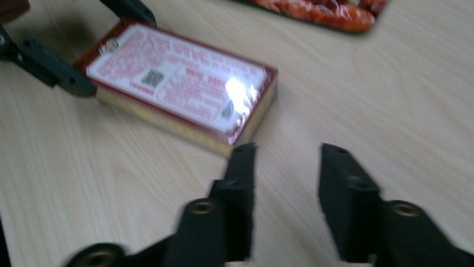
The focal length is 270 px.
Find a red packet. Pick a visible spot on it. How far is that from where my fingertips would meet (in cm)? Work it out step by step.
Where the fingertips would meet: pixel (282, 160), depth: about 11.2 cm
Red packet: pixel (199, 90), depth: about 16.1 cm
Forward = object depth - fingertip depth = 16.1 - 11.2 = 4.9 cm
Right of the fingertips: about -4.6 cm
Down from the fingertips: about -3.9 cm
Total distance = sqrt(forward^2 + right^2 + down^2) = sqrt(4.9^2 + (-4.6)^2 + (-3.9)^2) = 7.8 cm
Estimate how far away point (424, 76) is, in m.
0.179
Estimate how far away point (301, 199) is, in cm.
14.7
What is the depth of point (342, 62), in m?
0.192
